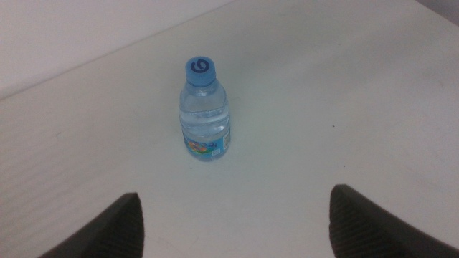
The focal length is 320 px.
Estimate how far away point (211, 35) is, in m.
0.621
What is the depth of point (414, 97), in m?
0.527
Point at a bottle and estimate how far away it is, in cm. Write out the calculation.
Position in the image: (204, 107)
Opposite edges: (180, 108), (229, 108)
Span in pixels = 229 - 180 = 49 px
Real span ≈ 5.9 cm
Distance = focal length * real span / span in pixels = 320 * 5.9 / 49 = 38.5 cm
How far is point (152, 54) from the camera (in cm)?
59.3
